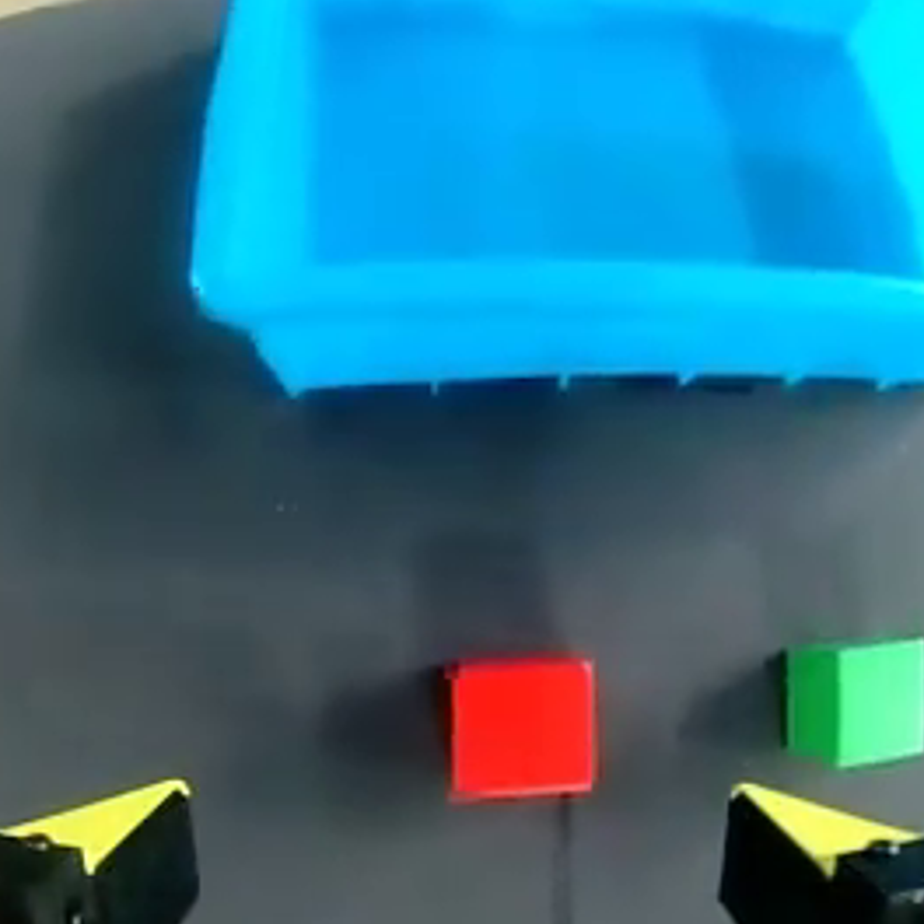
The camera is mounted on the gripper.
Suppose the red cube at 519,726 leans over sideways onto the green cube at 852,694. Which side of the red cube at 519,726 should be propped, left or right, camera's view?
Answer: right
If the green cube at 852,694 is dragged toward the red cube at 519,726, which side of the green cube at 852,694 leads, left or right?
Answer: left
